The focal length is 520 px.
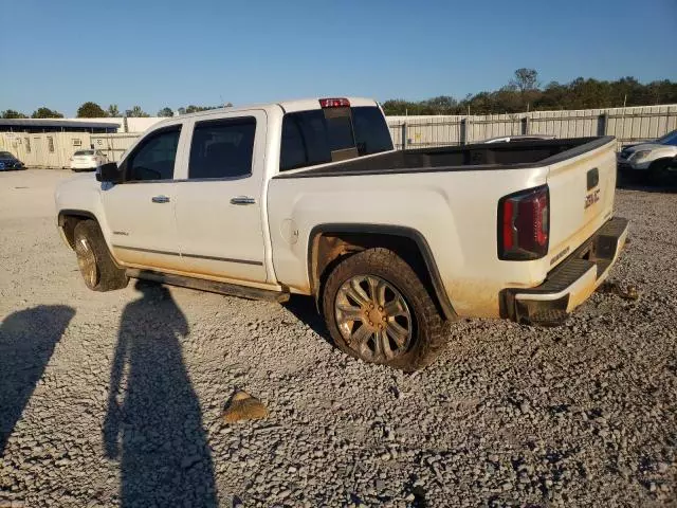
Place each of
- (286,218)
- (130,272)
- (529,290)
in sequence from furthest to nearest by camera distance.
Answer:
(130,272), (286,218), (529,290)

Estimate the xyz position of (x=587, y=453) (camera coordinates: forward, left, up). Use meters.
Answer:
(2.77, -1.32, -1.05)

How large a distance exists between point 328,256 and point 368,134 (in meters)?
1.80

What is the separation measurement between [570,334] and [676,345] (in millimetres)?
717

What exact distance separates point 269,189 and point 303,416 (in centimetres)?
170

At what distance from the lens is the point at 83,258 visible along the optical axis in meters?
6.16

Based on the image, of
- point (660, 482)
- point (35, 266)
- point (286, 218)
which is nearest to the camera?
point (660, 482)

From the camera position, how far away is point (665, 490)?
245 cm

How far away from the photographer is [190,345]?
4469mm

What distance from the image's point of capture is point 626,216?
9.52 metres

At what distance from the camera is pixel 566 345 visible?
13.3ft

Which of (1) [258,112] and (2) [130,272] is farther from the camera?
(2) [130,272]

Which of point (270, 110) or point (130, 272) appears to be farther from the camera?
point (130, 272)

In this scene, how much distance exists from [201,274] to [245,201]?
1.07 m

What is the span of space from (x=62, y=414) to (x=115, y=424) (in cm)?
45

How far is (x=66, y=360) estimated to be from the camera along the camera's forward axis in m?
4.27

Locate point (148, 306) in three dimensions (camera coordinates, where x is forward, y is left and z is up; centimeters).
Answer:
(554, 201, -55)

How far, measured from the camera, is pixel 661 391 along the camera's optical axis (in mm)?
3291

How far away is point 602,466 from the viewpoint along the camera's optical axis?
2654mm

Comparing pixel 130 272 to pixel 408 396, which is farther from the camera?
pixel 130 272

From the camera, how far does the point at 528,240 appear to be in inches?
117

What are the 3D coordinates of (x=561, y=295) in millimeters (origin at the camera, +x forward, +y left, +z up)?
(3002, -1275, -239)

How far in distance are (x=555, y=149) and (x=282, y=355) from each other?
3.04m
